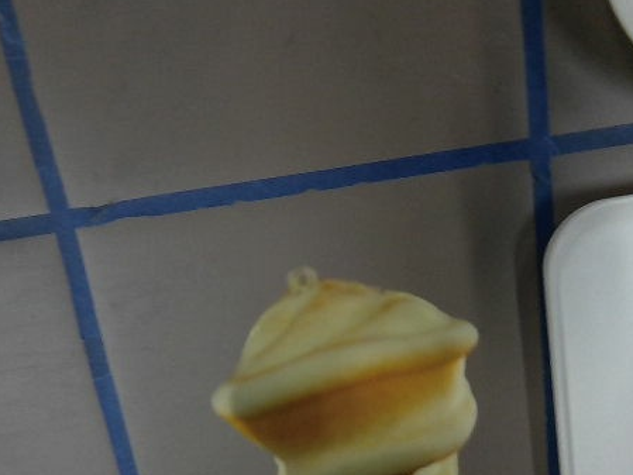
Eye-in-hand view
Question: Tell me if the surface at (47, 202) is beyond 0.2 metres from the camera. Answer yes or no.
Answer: Yes.

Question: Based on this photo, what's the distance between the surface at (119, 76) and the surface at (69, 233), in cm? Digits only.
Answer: 8.0

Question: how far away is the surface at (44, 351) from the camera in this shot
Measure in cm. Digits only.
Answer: 33.6

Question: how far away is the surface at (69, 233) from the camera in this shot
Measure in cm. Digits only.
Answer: 32.3

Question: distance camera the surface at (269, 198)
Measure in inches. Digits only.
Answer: 12.8

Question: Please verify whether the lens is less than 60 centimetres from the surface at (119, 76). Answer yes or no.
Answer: Yes.

